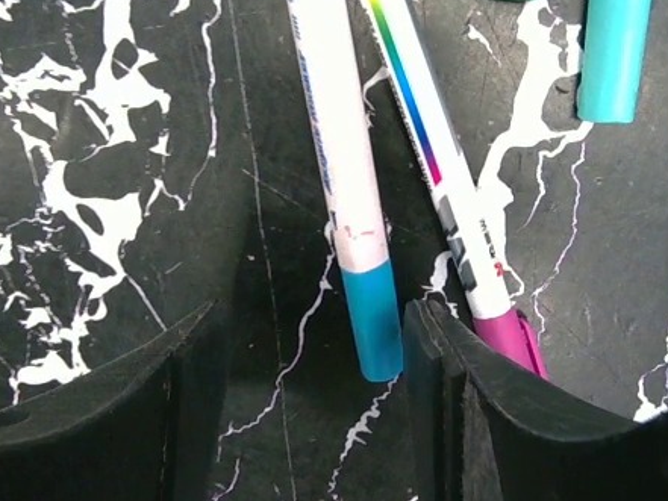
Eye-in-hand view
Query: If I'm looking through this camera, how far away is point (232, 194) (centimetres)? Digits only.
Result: 15.3
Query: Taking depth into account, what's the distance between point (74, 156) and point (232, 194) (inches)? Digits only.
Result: 1.7
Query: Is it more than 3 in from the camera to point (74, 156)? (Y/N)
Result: Y.
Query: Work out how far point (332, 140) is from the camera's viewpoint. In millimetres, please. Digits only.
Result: 135
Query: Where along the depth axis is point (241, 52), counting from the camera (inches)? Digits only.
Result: 5.6
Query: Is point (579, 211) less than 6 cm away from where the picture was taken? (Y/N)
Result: N.
